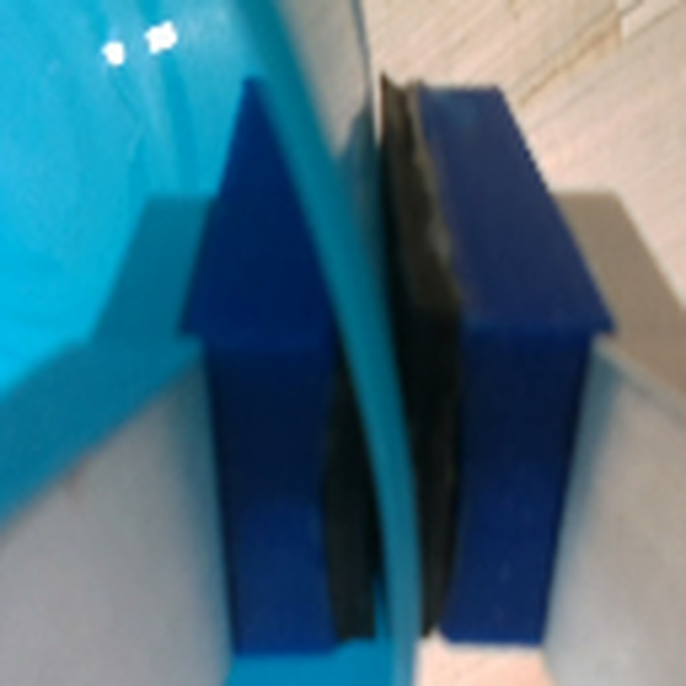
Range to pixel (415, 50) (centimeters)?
22.7 cm
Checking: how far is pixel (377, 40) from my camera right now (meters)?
0.225 m
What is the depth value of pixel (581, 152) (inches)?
9.5 in
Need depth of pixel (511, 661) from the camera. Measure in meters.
0.311 m
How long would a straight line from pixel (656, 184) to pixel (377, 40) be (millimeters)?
111 mm
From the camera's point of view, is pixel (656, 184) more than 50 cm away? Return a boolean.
False
